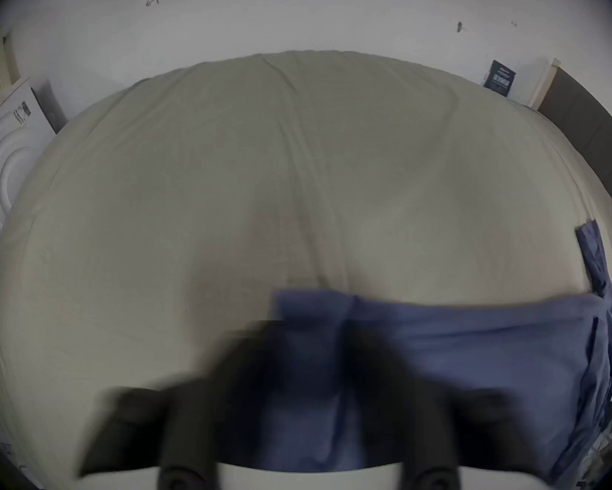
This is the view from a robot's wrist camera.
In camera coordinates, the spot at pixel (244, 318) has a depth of 12.1cm.
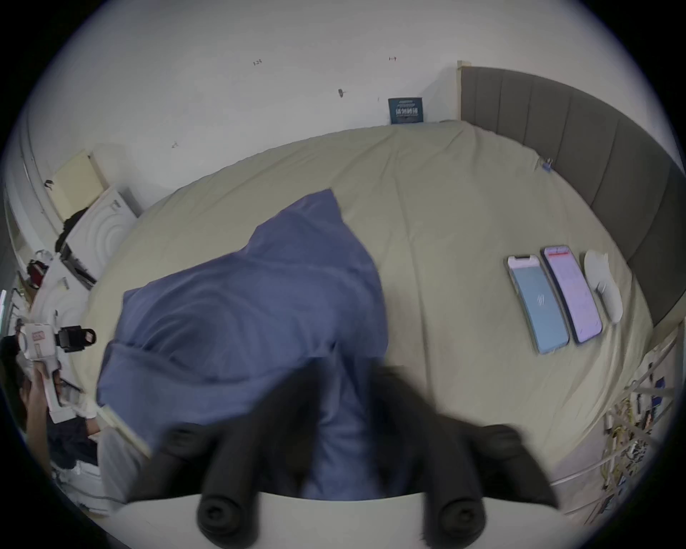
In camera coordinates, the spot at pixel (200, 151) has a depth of 84.4cm.
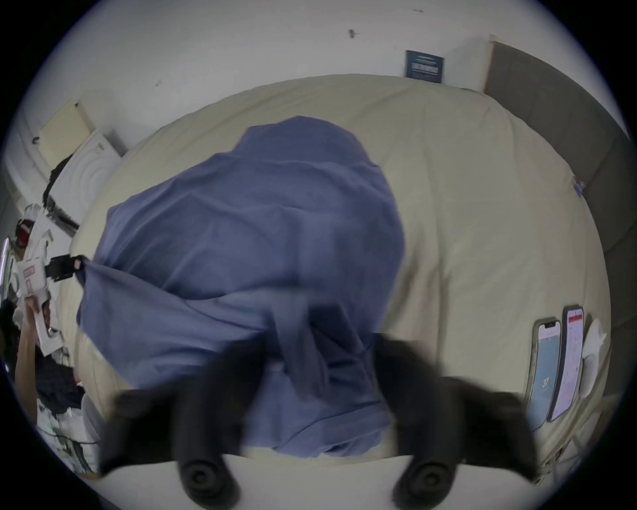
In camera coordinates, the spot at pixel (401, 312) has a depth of 13.7cm.
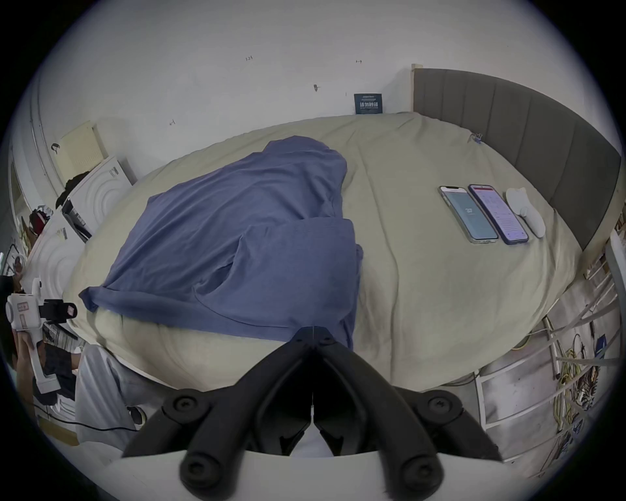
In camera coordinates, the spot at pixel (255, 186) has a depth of 36.5cm.
